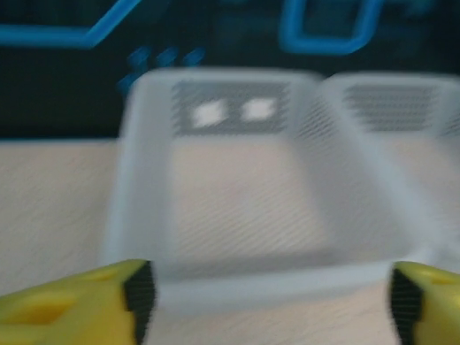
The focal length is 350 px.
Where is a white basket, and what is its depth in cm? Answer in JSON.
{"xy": [251, 195], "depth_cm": 44.1}
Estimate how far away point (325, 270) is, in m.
0.252
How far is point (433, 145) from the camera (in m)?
0.589
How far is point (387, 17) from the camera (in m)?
0.509
